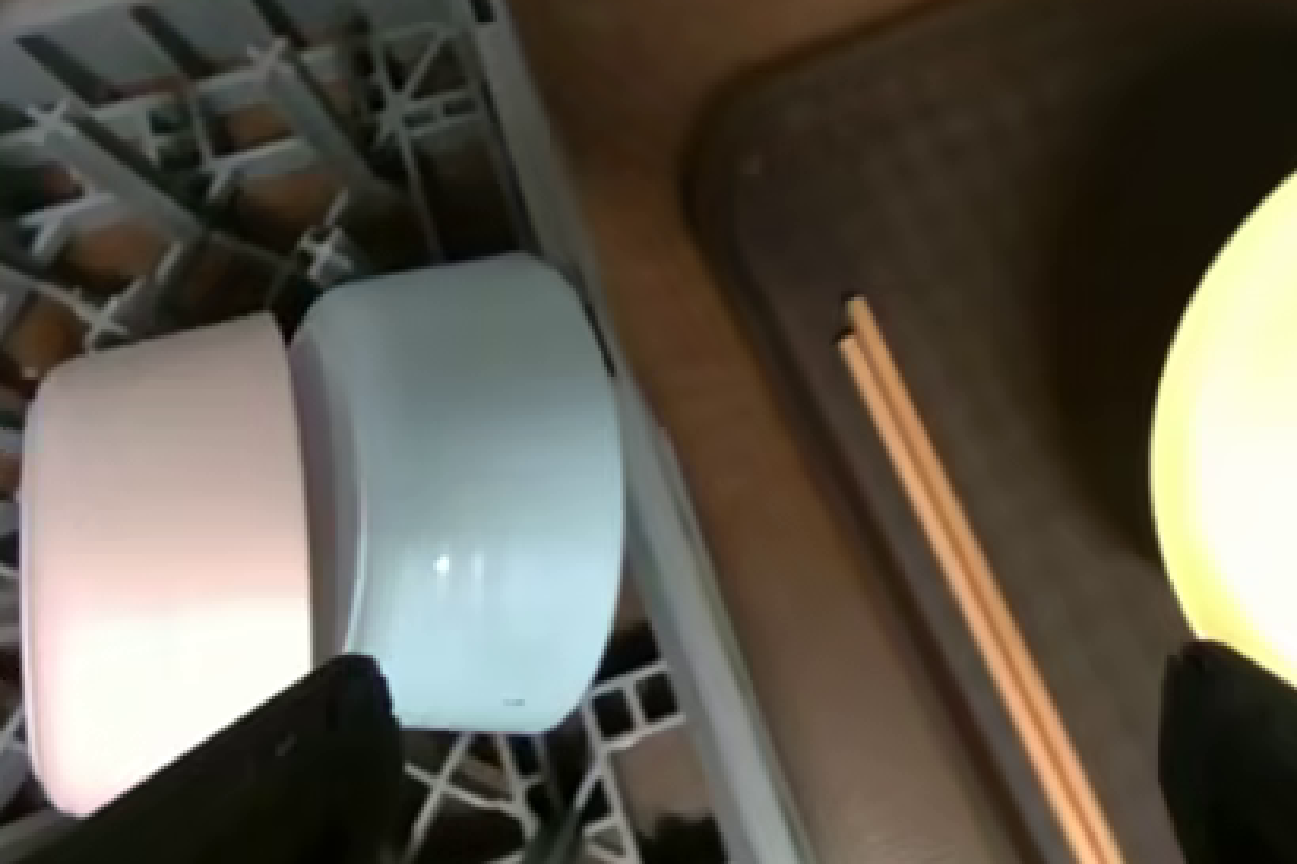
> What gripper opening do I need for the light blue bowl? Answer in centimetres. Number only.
6.1
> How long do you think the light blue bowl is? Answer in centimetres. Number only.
10.2
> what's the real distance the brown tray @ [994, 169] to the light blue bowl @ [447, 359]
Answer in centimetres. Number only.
21.9
